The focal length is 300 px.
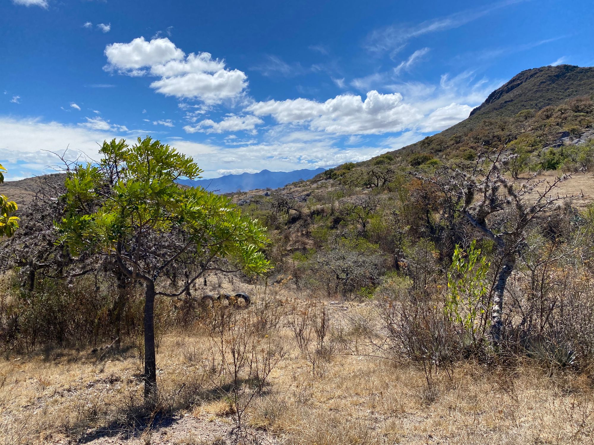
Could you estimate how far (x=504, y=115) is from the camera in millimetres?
45875

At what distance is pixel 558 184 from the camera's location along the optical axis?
1644 centimetres

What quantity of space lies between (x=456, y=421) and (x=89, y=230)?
412 centimetres

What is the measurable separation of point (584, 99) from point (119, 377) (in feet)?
155

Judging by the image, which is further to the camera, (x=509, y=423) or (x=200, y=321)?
(x=200, y=321)

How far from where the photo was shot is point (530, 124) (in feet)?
104

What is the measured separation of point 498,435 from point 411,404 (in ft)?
3.07

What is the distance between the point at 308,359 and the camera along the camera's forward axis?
543 cm

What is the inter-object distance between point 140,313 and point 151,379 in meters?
3.31

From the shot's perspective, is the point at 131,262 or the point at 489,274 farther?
the point at 489,274

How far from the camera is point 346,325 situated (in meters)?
7.54

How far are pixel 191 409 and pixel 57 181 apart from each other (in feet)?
18.9

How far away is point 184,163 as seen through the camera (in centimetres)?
322

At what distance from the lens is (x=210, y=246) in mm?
3357

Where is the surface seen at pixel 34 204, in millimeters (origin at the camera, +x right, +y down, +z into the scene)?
(-5338, -359, 6090)

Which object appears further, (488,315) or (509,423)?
(488,315)

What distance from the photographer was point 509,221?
5.79 metres

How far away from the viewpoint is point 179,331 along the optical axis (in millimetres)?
6820

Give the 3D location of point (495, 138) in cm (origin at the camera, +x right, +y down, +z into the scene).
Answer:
(2053, -872, 3108)

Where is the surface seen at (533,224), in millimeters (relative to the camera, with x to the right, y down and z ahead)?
(7228, 50, 9180)

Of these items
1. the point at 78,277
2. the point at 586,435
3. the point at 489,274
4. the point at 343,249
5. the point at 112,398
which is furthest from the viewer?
the point at 343,249

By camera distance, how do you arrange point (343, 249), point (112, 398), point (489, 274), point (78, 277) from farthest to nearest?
1. point (343, 249)
2. point (78, 277)
3. point (489, 274)
4. point (112, 398)

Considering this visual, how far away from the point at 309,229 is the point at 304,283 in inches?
368
